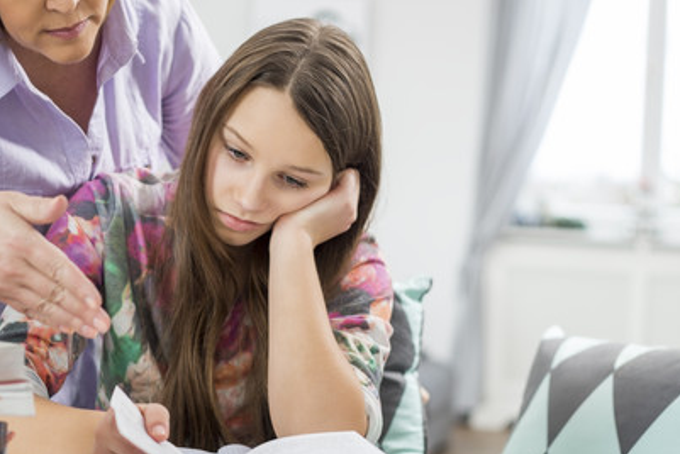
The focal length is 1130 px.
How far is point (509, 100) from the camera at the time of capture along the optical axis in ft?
19.6

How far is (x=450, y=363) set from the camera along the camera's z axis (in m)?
5.74

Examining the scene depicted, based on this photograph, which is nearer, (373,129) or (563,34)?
(373,129)

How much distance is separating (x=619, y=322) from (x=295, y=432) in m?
4.90

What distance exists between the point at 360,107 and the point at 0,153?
51cm

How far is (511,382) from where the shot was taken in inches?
242

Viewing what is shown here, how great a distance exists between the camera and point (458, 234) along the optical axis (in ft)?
20.4

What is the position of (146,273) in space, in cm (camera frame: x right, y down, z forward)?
(-26, 6, 151)

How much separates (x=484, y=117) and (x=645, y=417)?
447 centimetres

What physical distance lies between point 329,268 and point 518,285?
4.64 m

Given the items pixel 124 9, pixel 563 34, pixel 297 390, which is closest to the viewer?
pixel 297 390

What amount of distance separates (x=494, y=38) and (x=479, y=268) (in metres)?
1.23

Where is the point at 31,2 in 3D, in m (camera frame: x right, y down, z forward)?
(-0.38, -0.28, 1.36)

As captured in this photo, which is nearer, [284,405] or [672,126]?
[284,405]

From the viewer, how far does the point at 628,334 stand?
6021mm

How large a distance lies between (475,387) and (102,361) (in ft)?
15.6

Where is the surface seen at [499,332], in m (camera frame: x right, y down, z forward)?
(0.85, 0.57, 6.14)

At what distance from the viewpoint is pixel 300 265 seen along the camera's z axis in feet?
4.63

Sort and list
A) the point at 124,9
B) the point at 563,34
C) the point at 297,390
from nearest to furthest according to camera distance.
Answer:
1. the point at 297,390
2. the point at 124,9
3. the point at 563,34

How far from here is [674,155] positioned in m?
6.13

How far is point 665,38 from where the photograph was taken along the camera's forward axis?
19.9 ft

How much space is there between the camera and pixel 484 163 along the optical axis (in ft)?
19.9

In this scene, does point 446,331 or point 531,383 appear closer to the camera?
point 531,383
